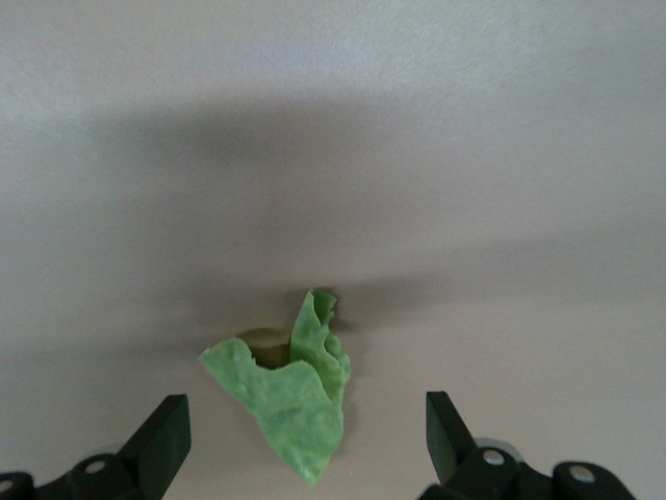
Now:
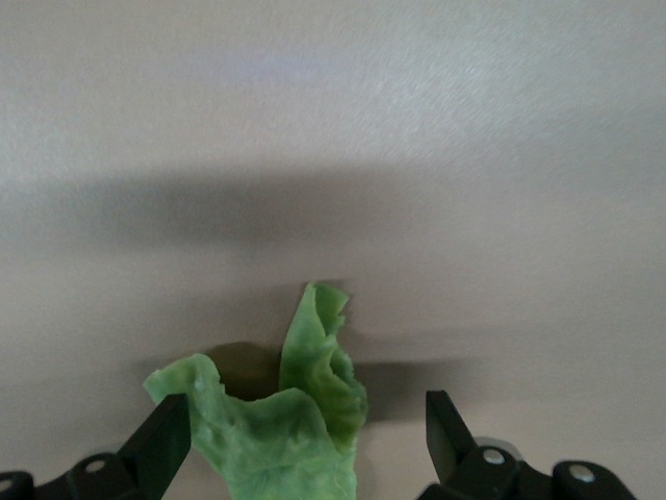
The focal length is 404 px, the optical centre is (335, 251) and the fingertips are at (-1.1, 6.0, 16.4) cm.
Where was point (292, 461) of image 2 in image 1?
[300, 406]
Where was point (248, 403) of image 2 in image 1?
[271, 370]
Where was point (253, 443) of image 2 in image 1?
[274, 394]
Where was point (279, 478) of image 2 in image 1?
[291, 416]
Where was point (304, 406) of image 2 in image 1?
[307, 373]
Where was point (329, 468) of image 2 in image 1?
[325, 409]
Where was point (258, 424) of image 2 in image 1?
[277, 383]
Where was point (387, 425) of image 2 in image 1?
[365, 381]
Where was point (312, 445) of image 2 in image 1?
[313, 396]
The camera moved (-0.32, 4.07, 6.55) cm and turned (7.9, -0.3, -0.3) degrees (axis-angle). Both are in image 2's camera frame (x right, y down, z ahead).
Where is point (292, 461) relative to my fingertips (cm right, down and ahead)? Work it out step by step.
In image 1: (300, 406)
Lens distortion: small, but the point shifts too little to triangulate reliably
Depth: about 16.3 cm
Right of the camera = (x - centre x) * depth / focal length = (292 - 335) * 16.3 / 404 = -1.7 cm
Down from the camera = (y - centre y) * depth / focal length = (461 - 251) * 16.3 / 404 = 8.5 cm
From the fingertips = (right, down, depth) - fingertips = (-1.7, 8.5, 16.3) - (-1.1, 6.0, 16.4) = (-0.6, 2.5, -0.1) cm
Between the fingers? no
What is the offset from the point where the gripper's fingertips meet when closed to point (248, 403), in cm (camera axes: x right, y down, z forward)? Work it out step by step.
In image 1: (271, 370)
Lens distortion: small
With the camera's turn undone = (271, 370) rotated by (-7.9, 0.3, 0.3) degrees = (269, 433)
Shift in y = 433 - 403 = 30 px
Pixels from centre = 433 - 251 = 182 px
Depth = (focal length * move down - pixels from centre * move ahead) / shift = (404 * 4.07 - 182 * 6.55) / 30 = (1644.28 - 1192.1) / 30 = 452.18 / 30 = 15.1 cm
Right of the camera = (x - centre x) * depth / focal length = (248 - 335) * 15.1 / 404 = -3.3 cm
Down from the camera = (y - centre y) * depth / focal length = (403 - 251) * 15.1 / 404 = 5.7 cm
From the fingertips = (right, down, depth) - fingertips = (-3.3, 5.7, 15.1) - (-1.1, 6.0, 16.4) = (-2.2, -0.3, -1.3) cm
Between the fingers? maybe
